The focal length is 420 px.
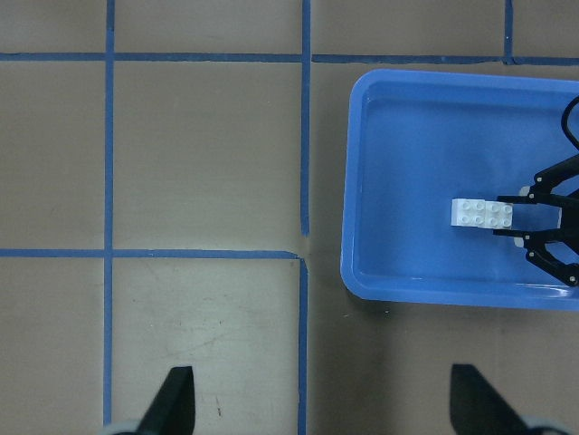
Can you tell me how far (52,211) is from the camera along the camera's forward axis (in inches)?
20.34

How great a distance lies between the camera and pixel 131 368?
1.697 ft

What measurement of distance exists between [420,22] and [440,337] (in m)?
0.39

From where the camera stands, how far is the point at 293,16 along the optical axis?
513 millimetres

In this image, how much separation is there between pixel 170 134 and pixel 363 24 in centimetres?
27.1

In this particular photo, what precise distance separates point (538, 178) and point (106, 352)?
545 mm

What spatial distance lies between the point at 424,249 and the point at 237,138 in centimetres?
26.7

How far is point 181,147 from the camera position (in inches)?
20.27

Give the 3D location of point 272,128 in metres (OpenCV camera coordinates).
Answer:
(-0.023, -0.112, 0.514)

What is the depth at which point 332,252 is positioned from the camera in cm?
51.5

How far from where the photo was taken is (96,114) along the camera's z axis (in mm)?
515

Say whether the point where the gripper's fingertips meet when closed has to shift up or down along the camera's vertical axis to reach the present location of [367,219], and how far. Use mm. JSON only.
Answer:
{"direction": "up", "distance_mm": 57}

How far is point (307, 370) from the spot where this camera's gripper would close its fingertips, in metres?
0.38

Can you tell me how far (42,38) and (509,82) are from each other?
0.56 meters

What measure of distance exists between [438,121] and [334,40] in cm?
16.1

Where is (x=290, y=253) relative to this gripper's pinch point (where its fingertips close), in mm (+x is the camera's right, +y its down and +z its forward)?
(-14, -16, 355)

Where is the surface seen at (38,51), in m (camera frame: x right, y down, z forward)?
(-0.312, -0.207, 0.515)

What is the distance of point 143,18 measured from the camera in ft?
1.69

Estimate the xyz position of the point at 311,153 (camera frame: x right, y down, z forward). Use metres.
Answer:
(0.024, -0.080, 0.514)

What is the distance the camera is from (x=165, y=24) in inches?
20.22

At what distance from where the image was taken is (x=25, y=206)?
517mm

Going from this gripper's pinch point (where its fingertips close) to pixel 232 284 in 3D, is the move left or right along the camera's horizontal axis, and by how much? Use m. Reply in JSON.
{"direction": "left", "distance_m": 0.085}
